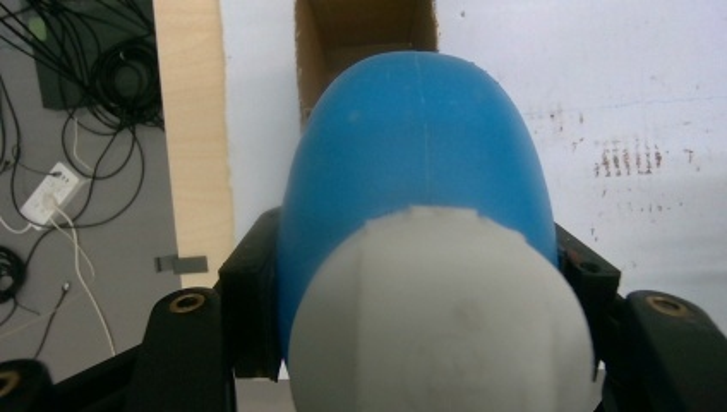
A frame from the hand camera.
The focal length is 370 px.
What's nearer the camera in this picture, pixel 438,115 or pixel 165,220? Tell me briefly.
That would be pixel 438,115.
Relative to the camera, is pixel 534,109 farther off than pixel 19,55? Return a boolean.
False
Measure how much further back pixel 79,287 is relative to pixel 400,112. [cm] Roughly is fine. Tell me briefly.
Depth difference is 111 cm.
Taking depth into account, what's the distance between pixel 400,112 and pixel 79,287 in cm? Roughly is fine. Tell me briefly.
Around 147 cm, point to point.
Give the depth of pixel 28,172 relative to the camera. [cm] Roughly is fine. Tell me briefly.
About 117 cm from the camera.
